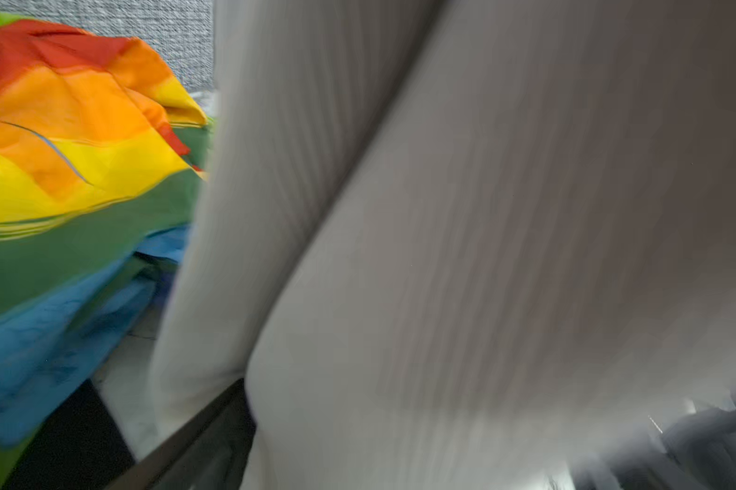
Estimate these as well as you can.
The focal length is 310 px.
sideways + vertical offset from gripper axis to the rainbow-striped cloth at <66, 148>
I need it in m. Reply in plain English.

That's 0.236 metres left and 0.029 metres up.

Tell me the along-axis distance from the gripper's tips to the rainbow-striped cloth at <66, 148>. I need it in m. Reply in plain English.

Around 0.159 metres forward.

